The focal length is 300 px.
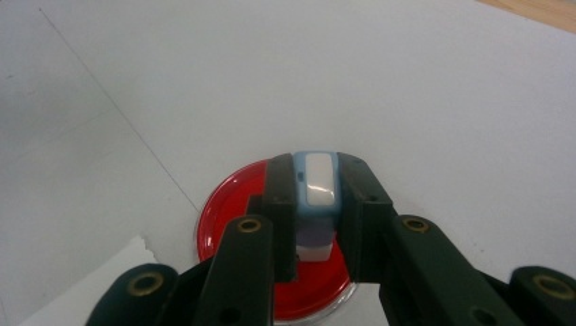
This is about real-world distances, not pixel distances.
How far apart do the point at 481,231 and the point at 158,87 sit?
22.2cm

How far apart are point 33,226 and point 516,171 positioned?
0.26m

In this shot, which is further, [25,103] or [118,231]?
[25,103]

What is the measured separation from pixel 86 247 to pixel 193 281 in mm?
118

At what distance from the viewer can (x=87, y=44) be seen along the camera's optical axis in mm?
255

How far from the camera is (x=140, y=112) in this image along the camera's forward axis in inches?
8.00

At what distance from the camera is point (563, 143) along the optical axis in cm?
17.0

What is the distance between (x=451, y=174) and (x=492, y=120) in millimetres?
54

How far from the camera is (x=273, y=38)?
246mm

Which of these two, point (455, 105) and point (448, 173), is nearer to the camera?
point (448, 173)

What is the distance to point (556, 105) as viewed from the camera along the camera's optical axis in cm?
18.7

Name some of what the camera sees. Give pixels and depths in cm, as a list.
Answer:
- round red ink dish [231,209]: 14.2 cm
- pale blue-and-white stamp block [317,184]: 9.0 cm

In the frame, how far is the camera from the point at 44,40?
261 mm

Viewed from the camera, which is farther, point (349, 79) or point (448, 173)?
point (349, 79)

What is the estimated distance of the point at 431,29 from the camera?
242 mm

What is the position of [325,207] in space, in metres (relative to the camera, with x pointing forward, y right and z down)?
(0.087, 0.011, 0.013)

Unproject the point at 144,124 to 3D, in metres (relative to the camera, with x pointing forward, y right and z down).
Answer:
(0.196, -0.095, -0.025)

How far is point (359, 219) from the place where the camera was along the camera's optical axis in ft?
0.24
